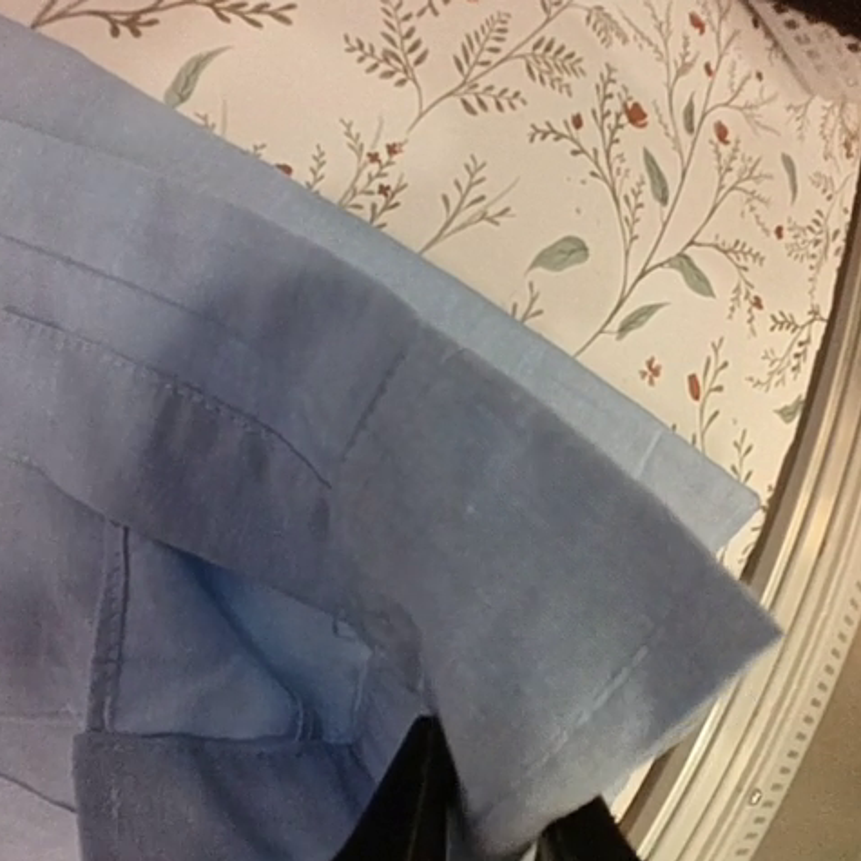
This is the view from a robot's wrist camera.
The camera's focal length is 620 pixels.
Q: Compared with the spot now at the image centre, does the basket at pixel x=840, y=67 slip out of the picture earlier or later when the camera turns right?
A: Later.
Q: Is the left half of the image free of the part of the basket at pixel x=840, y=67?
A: Yes.
